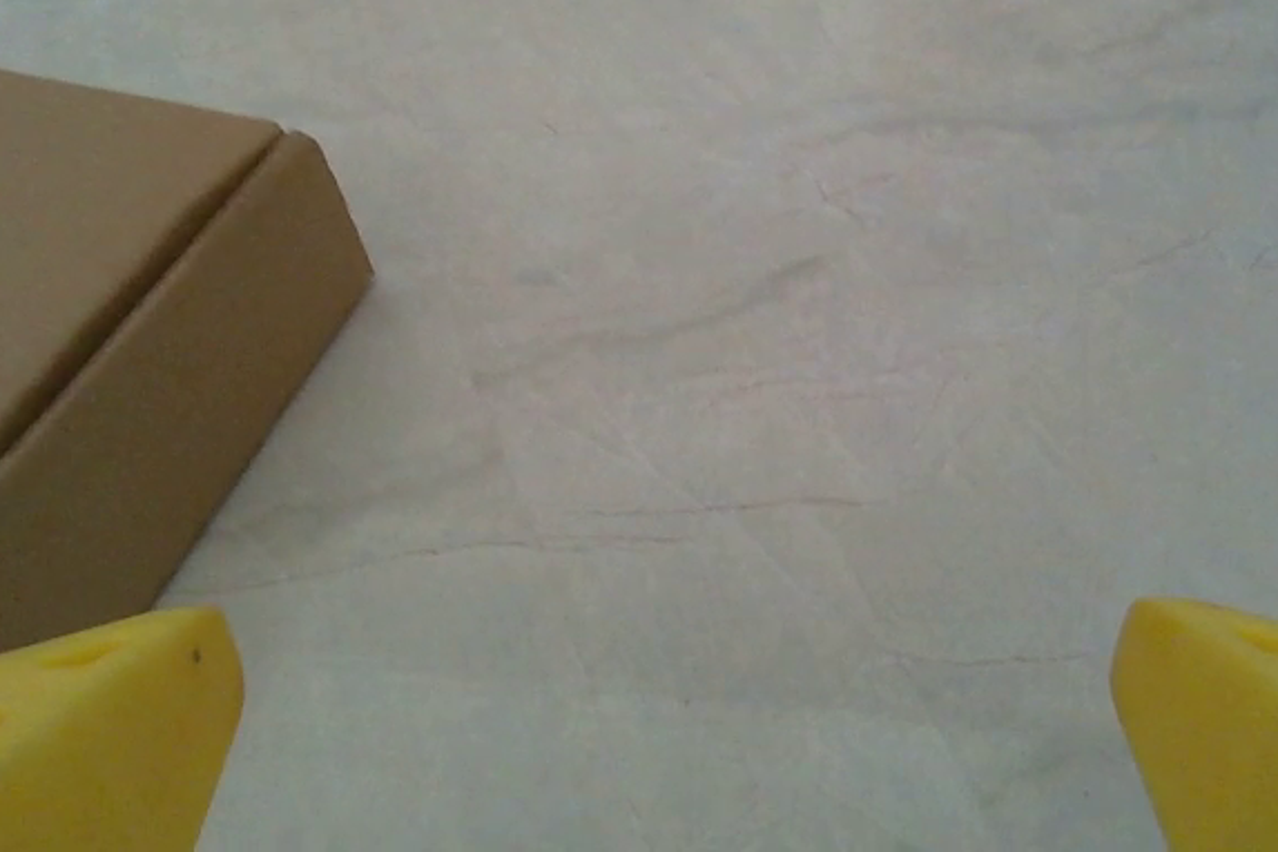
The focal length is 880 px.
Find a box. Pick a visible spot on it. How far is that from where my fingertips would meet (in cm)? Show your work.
Where the fingertips would meet: pixel (675, 650), depth ≈ 9.3 cm
Box: pixel (163, 266), depth ≈ 17.3 cm
Forward = object depth - fingertip depth = 17.3 - 9.3 = 8.0 cm
Right of the fingertips ≈ -10.0 cm
Down from the fingertips ≈ -4.6 cm
Total distance = sqrt(forward^2 + right^2 + down^2) = sqrt(8.0^2 + (-10.0)^2 + (-4.6)^2) = 13.6 cm
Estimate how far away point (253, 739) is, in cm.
16.7
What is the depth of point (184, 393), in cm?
17.8
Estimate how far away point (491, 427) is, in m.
0.207
